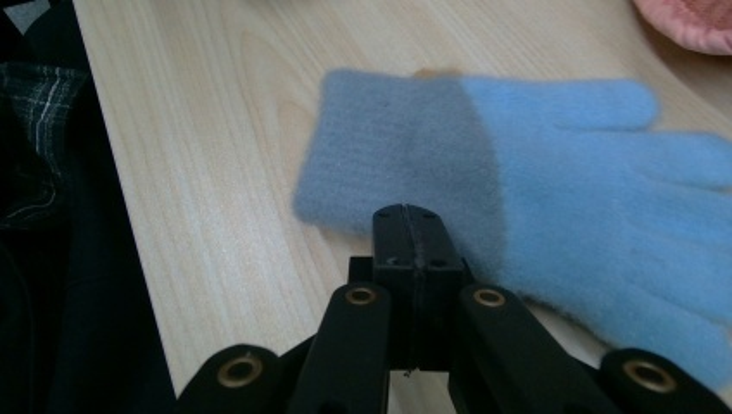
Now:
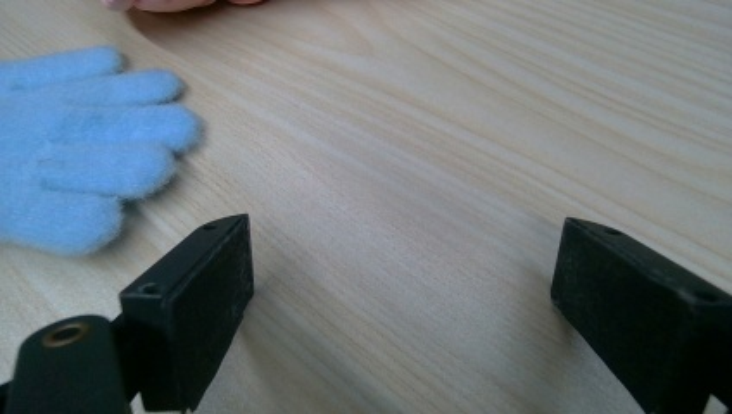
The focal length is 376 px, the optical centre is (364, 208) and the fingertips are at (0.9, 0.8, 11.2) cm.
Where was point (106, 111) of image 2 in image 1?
[678, 190]
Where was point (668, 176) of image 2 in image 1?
out of view
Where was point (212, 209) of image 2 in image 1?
out of view
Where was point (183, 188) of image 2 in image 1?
out of view
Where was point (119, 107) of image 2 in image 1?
[692, 189]
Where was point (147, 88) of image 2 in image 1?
[720, 168]
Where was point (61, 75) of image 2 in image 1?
[602, 117]
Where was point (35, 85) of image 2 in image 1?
[580, 127]
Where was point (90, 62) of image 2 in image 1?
[631, 106]
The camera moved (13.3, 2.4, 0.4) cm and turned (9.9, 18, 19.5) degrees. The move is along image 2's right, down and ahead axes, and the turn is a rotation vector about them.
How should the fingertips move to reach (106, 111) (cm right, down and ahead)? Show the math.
Same point in image 1: (678, 190)
Lens distortion: small
Corrected for the turn = (678, 190) rotated by (-9.9, -18, -19.5) degrees = (505, 184)
Disparity in x = 505 - 106 = 399 px
Pixels from centre = 505 - 364 = 141 px
Depth = (focal length * move right - pixels from centre * move ahead) / disparity = (376 * 13.3 - 141 * 0.4) / 399 = (5000.8 - 56.4) / 399 = 4944.4 / 399 = 12.4 cm
Right of the camera = (x - centre x) * depth / focal length = (106 - 364) * 12.4 / 376 = -8.5 cm
Down from the camera = (y - centre y) * depth / focal length = (111 - 208) * 12.4 / 376 = -3.2 cm
From the fingertips = (right, down, depth) - fingertips = (-8.5, -3.2, 12.4) - (0.9, 0.8, 11.2) = (-9.4, -4.0, 1.2) cm
Is that point where the fingertips would close? no
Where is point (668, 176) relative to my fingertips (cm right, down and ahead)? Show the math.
Same point in image 1: out of view, so can't triangulate
Depth by eye ≈ 12.0 cm
Right of the camera = (x - centre x) * depth / focal length = (668 - 364) * 12.0 / 376 = 9.7 cm
Down from the camera = (y - centre y) * depth / focal length = (176 - 208) * 12.0 / 376 = -1.0 cm
From the fingertips = (right, down, depth) - fingertips = (9.7, -1.0, 12.0) - (0.9, 0.8, 11.2) = (8.8, -1.8, 0.8) cm
Is that point where the fingertips would close? no
